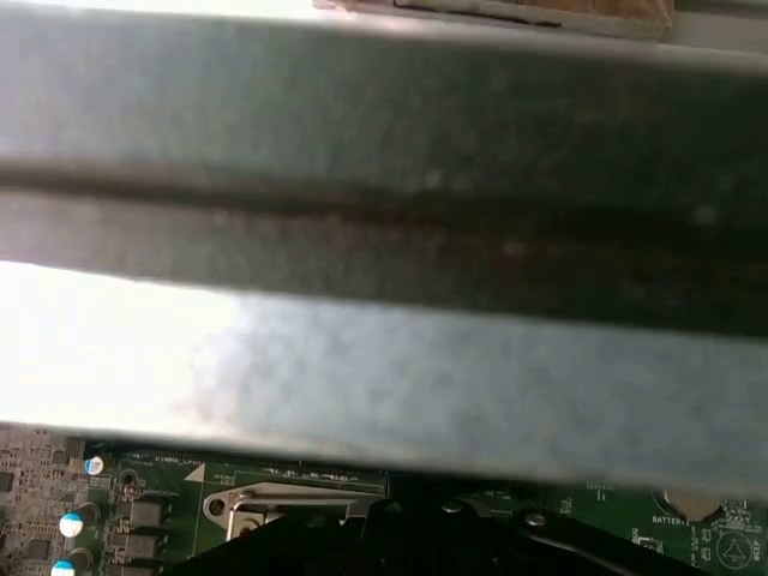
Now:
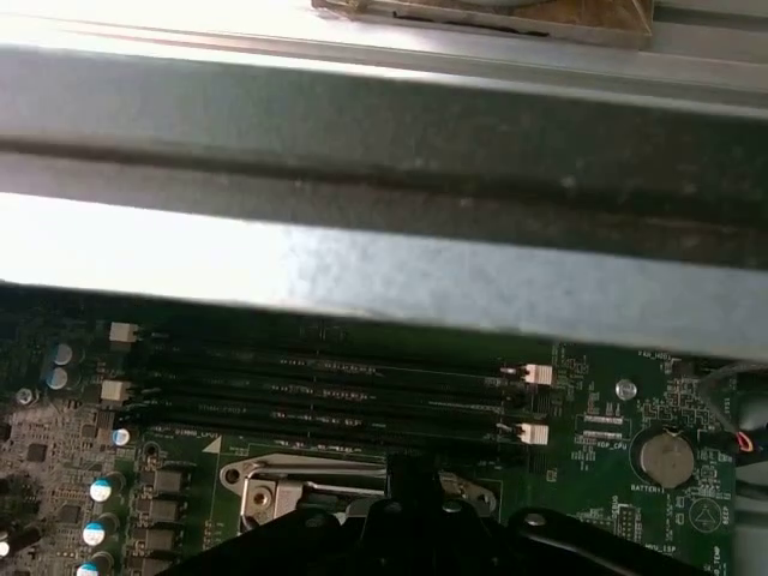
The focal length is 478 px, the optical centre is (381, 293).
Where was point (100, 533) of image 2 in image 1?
[69, 571]
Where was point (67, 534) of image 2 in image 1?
[35, 571]
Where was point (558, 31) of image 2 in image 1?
[571, 21]
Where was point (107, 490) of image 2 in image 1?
[78, 524]
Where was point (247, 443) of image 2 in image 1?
[233, 471]
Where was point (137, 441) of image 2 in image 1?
[113, 468]
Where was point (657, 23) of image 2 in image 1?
[678, 12]
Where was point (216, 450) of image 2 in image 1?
[199, 478]
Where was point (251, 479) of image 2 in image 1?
[237, 511]
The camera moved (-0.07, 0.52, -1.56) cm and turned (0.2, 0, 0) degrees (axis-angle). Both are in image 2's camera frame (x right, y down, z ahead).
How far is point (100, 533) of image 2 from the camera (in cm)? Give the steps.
Match in image 1: (69, 571)
Lens distortion: small
Corrected for the turn = (69, 571) rotated by (-0.2, 0, 0) degrees = (68, 573)
Disparity in y = 573 - 533 = 40 px
Pixels from centre = 573 - 293 = 280 px
Depth = (focal length * move down - pixels from centre * move ahead) / disparity = (478 * 0.52 - 280 * (-1.56)) / 40 = (248.56 - (-436.8)) / 40 = 685.36 / 40 = 17.1 cm
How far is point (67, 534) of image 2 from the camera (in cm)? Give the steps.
Match in image 1: (35, 571)
Lens distortion: small
Corrected for the turn = (35, 571) rotated by (-0.2, 0, 0) degrees = (34, 573)
Disparity in y = 573 - 534 = 39 px
Pixels from centre = 573 - 293 = 280 px
Depth = (focal length * move down - pixels from centre * move ahead) / disparity = (478 * 0.52 - 280 * (-1.56)) / 39 = (248.56 - (-436.8)) / 39 = 685.36 / 39 = 17.6 cm
